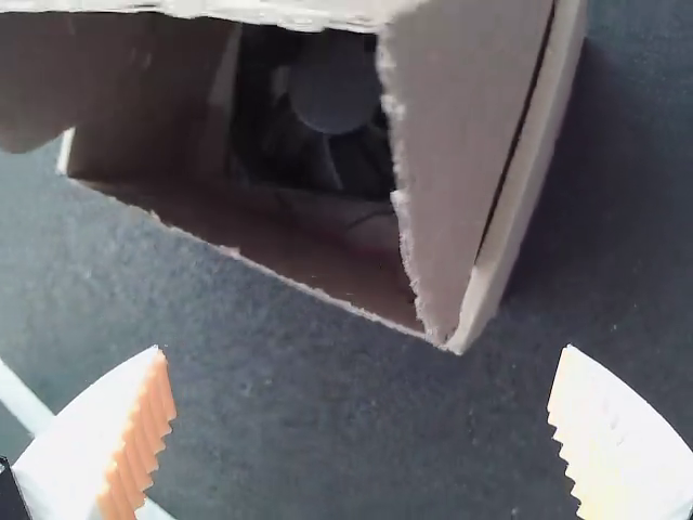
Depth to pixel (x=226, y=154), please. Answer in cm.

27.9

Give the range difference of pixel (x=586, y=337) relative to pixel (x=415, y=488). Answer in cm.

-3.7

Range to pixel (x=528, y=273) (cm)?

24.4

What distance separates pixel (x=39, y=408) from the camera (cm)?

37.4

